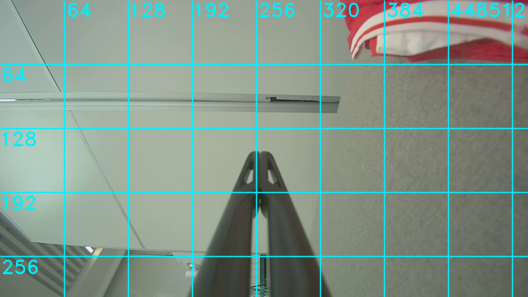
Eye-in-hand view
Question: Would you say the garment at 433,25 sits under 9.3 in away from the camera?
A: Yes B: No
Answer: A

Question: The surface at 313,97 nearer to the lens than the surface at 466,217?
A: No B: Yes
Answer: A

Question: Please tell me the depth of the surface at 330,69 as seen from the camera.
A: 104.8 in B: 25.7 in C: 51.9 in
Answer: B

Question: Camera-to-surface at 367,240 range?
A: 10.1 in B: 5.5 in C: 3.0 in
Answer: A

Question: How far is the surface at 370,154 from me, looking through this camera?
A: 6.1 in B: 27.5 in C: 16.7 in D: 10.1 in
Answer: D

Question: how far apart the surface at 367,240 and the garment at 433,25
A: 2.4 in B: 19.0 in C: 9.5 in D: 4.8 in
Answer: C

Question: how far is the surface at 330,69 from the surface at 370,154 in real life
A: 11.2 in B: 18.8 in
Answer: B

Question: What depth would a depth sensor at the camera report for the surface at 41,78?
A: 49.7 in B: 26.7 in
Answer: B

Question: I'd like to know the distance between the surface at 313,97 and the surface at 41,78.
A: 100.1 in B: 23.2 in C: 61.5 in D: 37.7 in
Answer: D

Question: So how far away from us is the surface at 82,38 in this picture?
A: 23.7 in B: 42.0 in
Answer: A

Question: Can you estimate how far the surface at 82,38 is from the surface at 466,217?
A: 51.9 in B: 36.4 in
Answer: B

